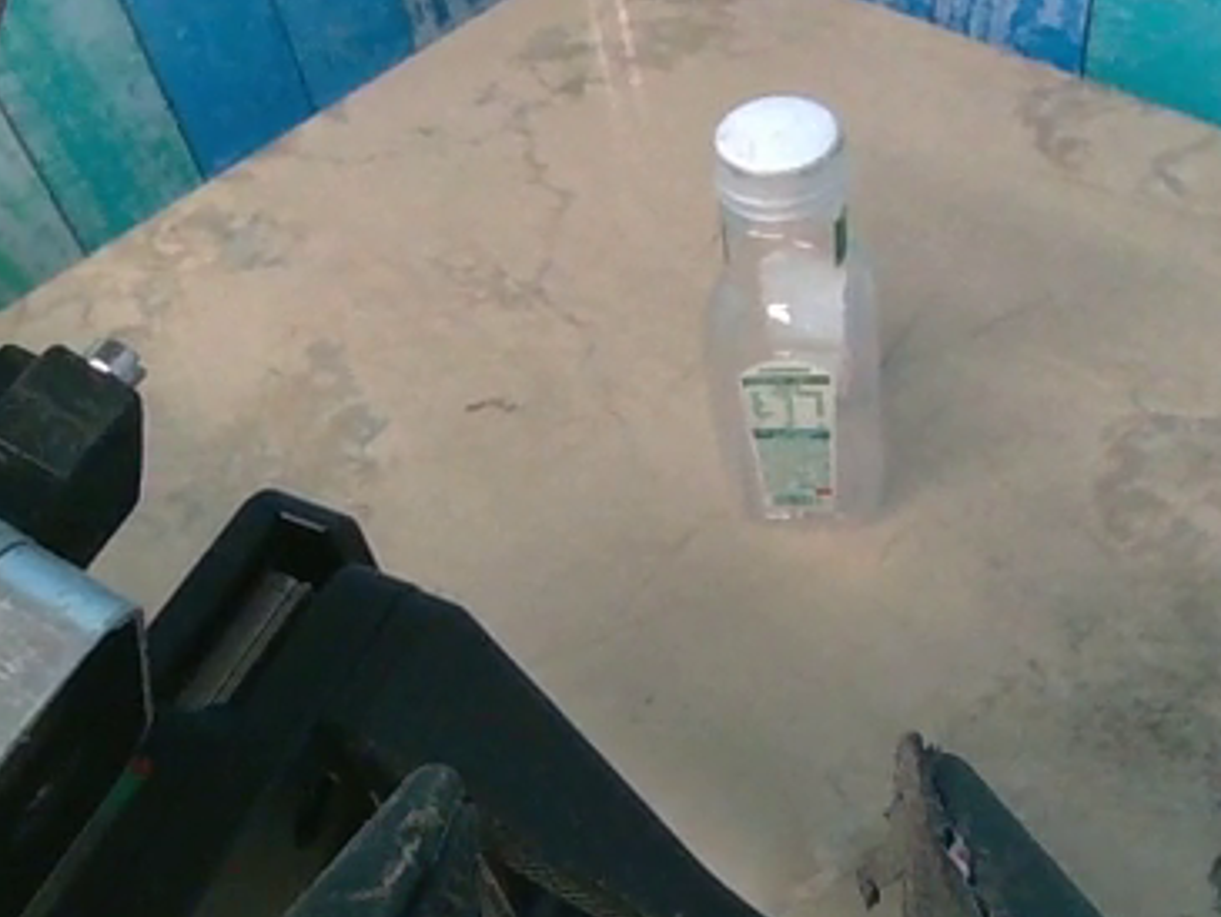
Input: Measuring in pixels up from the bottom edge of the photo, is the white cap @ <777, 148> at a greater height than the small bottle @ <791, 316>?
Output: Yes.
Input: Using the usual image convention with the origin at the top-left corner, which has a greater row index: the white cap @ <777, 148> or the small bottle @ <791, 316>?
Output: The small bottle.
